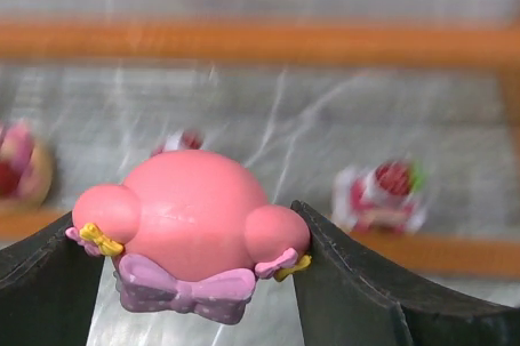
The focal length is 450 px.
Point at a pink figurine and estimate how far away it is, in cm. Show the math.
Location: (189, 230)
Endpoints: (120, 290), (255, 179)
Size in pixels = √((255 − 120)² + (290 − 179)²) = 175 px
Physical size ≈ 4.1 cm
Distance = focal length × physical size ÷ size in pixels = 450 × 4.1 ÷ 175 = 10.5 cm
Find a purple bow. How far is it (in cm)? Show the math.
Location: (149, 289)
Endpoints: (120, 281), (251, 298)
Size in pixels = √((251 − 120)² + (298 − 281)²) = 132 px
Physical size ≈ 2.8 cm
Distance = focal length × physical size ÷ size in pixels = 450 × 2.8 ÷ 132 = 9.5 cm
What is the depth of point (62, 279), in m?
0.107
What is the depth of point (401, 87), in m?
0.348
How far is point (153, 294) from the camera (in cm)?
9.8
